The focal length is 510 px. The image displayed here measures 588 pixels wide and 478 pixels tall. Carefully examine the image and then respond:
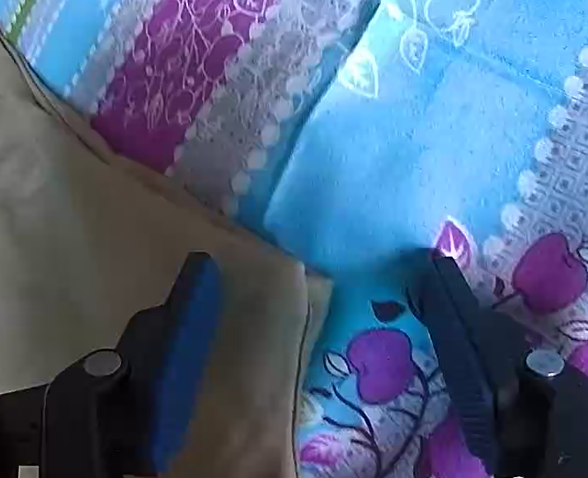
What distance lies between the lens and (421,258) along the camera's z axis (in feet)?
0.431

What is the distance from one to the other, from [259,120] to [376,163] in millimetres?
52

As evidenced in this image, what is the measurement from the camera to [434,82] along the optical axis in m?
0.136

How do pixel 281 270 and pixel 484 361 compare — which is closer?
pixel 484 361

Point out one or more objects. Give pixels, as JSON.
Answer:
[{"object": "pants", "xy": [32, 214]}]

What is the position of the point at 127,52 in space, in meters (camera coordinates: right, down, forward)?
(-0.086, -0.092, 0.240)

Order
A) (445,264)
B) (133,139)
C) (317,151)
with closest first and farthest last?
(445,264) → (317,151) → (133,139)

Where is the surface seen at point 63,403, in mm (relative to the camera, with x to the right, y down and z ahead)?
(-37, 28, 75)

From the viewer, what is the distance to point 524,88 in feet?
0.394

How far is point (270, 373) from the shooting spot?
5.44 inches

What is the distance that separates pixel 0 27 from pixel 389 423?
1.512ft

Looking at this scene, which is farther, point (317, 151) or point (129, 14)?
point (129, 14)

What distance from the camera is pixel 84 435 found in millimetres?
68

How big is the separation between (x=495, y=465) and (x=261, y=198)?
119mm

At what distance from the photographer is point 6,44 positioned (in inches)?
13.68

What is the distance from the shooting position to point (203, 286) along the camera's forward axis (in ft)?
0.370

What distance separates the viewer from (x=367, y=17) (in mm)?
154

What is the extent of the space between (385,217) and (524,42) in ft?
0.203
